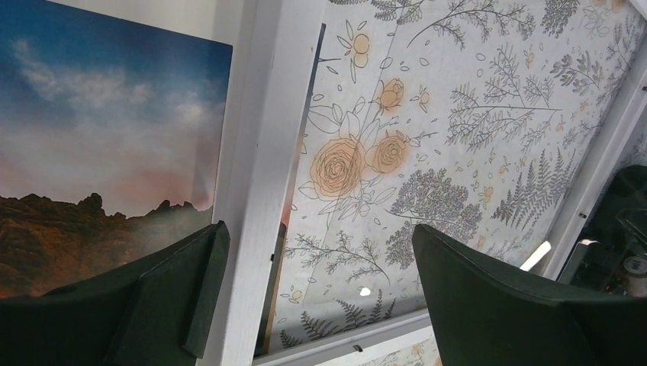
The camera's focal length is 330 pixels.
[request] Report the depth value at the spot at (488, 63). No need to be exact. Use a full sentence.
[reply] The spot at (488, 63) appears at a camera distance of 24 centimetres.
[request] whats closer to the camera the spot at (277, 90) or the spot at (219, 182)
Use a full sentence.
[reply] Out of the spot at (277, 90) and the spot at (219, 182), closest to the camera is the spot at (277, 90).
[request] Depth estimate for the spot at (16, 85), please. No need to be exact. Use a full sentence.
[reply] The spot at (16, 85) lies at roughly 11 centimetres from the camera.
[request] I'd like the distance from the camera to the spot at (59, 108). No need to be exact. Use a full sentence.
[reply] The picture puts the spot at (59, 108) at a depth of 12 centimetres.
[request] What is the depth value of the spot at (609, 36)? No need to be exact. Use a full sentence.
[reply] The spot at (609, 36) appears at a camera distance of 31 centimetres.
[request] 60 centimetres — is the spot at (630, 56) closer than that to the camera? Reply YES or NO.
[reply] YES
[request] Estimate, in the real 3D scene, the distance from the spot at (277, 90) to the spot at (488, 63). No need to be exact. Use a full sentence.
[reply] Taking depth into account, the spot at (277, 90) and the spot at (488, 63) are 18 centimetres apart.
